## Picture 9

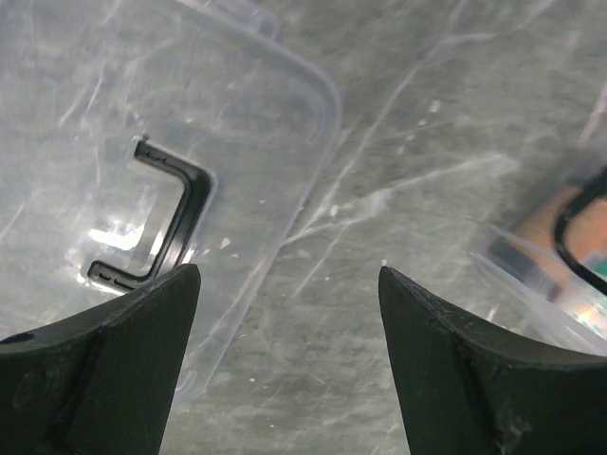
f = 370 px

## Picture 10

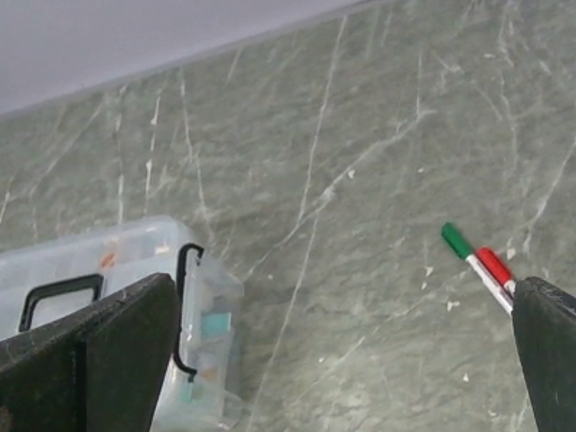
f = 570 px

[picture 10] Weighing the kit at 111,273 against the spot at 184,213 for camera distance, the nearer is the kit at 111,273.
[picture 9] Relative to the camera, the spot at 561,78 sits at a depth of 21.4 centimeters.
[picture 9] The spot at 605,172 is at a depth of 20.3 centimeters.
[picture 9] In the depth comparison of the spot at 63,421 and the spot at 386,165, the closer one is the spot at 63,421.
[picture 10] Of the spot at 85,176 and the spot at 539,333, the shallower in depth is the spot at 539,333.
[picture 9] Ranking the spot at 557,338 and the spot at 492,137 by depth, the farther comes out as the spot at 557,338.
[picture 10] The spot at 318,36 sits 74.6 centimeters from the camera.
